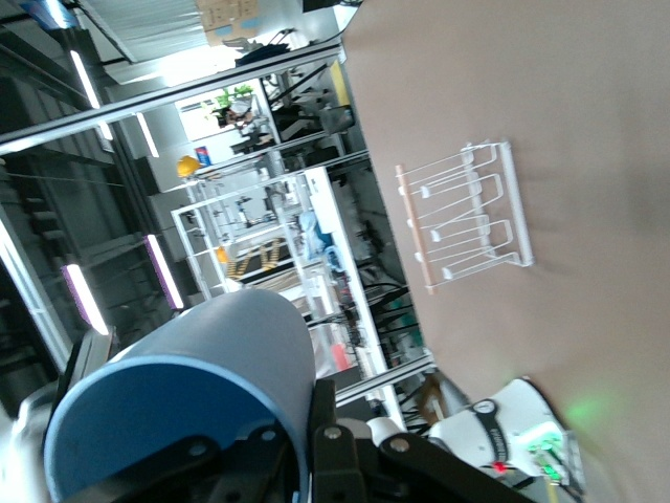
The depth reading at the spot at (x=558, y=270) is 69 cm.
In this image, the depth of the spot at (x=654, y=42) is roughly 42 cm.
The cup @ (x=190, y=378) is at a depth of 19 cm.
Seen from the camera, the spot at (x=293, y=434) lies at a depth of 12 cm.
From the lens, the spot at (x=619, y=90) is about 48 cm away.
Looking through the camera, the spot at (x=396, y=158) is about 126 cm away.
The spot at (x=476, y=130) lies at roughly 79 cm from the camera.
